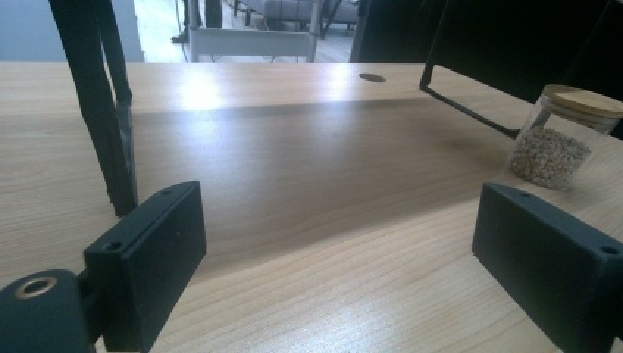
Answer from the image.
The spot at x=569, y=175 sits 0.324 m from the camera.
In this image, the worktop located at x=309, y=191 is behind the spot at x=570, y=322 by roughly 0.200 m.
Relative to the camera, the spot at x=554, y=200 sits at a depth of 0.316 m.
